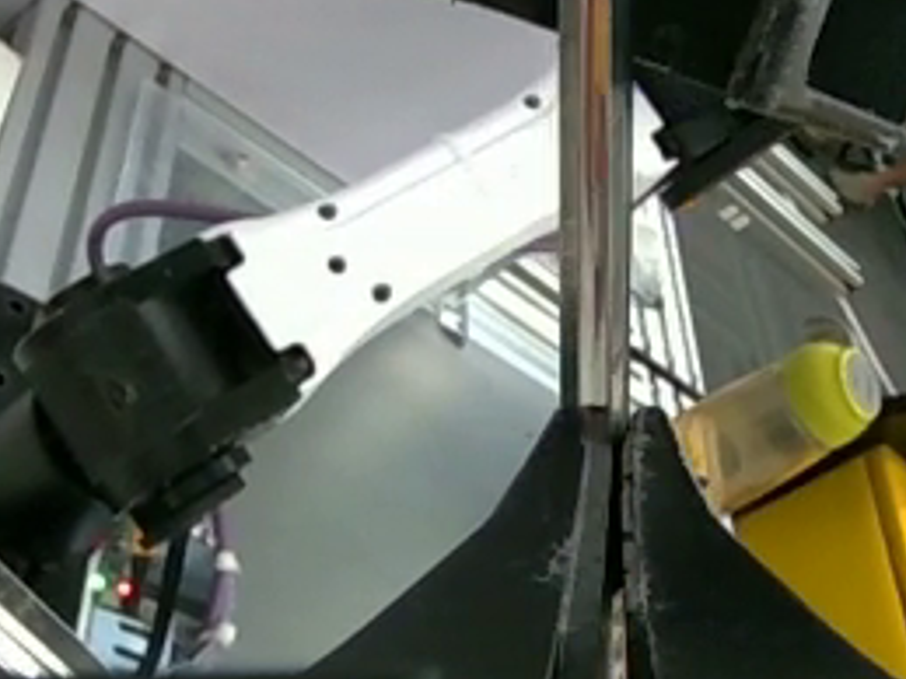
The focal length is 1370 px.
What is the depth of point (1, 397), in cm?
54.7
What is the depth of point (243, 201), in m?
0.762
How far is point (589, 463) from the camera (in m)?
0.124
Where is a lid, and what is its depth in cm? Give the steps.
Position in the image: (834, 386)
Opposite edges: (809, 343), (856, 436)
Size in pixels = √((856 − 809)² + (436 − 343)²) = 104 px
True size ≈ 6.4 cm
Depth = focal length × true size ÷ size in pixels = 1370 × 6.4 ÷ 104 = 84.3 cm
